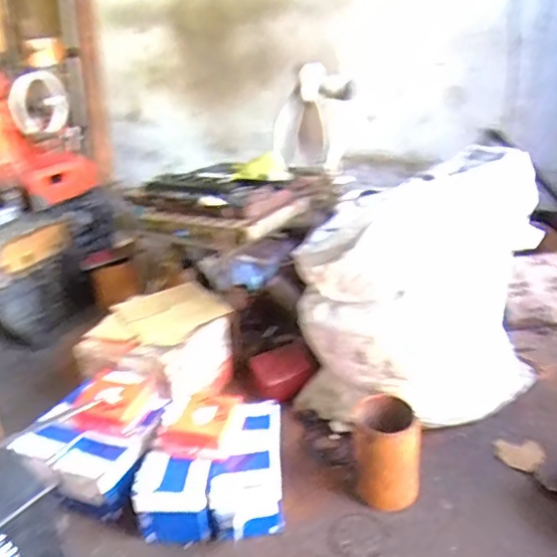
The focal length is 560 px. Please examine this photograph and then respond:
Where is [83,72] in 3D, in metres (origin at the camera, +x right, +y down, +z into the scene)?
(-0.804, -0.850, 2.322)

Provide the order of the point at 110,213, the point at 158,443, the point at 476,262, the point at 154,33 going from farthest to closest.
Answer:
the point at 154,33 > the point at 110,213 > the point at 476,262 > the point at 158,443

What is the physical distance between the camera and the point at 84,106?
2.33 meters

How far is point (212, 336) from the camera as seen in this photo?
1230 mm

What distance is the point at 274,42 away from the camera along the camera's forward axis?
7.225ft

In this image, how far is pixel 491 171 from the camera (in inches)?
40.84

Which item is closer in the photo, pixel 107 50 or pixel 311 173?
pixel 311 173

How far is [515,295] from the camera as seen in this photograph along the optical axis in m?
1.34

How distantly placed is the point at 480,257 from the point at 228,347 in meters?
0.57

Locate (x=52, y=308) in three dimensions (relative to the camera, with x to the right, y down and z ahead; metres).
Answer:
(-0.634, 0.083, 1.578)

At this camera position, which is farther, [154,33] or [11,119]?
[154,33]

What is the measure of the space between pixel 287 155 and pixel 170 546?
951 millimetres

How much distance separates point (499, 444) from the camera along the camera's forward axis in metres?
1.03

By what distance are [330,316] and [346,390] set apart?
0.16 meters

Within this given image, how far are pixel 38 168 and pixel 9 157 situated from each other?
76 millimetres

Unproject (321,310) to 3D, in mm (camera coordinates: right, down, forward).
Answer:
(79, 59, 1044)

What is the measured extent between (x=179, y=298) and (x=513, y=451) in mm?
739

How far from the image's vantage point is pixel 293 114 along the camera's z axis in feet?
4.42

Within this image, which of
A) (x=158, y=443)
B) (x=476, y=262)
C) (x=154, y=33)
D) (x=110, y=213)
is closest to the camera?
(x=158, y=443)

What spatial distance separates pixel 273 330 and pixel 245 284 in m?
0.18

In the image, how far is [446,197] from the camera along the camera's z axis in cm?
111.6

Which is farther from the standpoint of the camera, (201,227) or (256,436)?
(201,227)

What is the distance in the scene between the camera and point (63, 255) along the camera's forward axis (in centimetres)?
161.9
